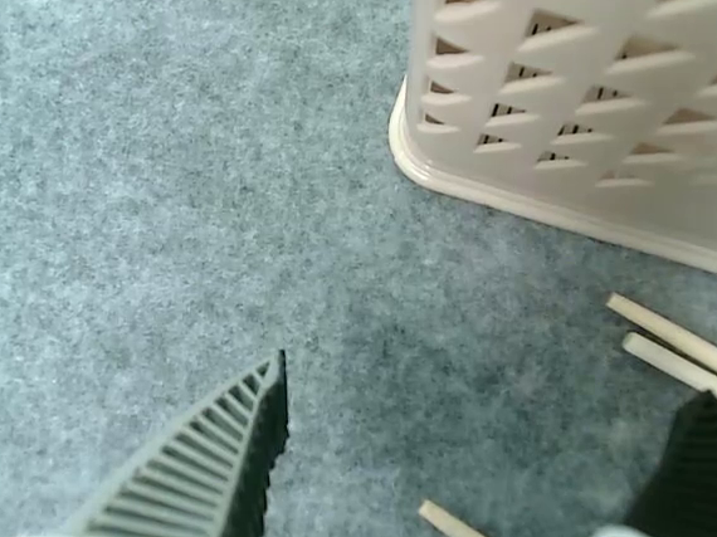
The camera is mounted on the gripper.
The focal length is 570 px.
1. Out of the basket wall at (x=580, y=97) and the point at (x=35, y=174), which one is the farther away?
[A] the point at (x=35, y=174)
[B] the basket wall at (x=580, y=97)
[A]
2. Does the gap between the lens and the point at (x=508, y=162) exceed 10 centimeters?
[A] No
[B] Yes
[B]
3. What distance is the point at (x=474, y=69) from the camera at?
[A] 11.1 centimeters
[B] 17.5 centimeters
[C] 7.0 centimeters
[D] 27.6 centimeters
[A]
4. Does the camera see the point at (x=707, y=19) from a shorter distance than the point at (x=357, y=193)?
[A] Yes
[B] No
[A]
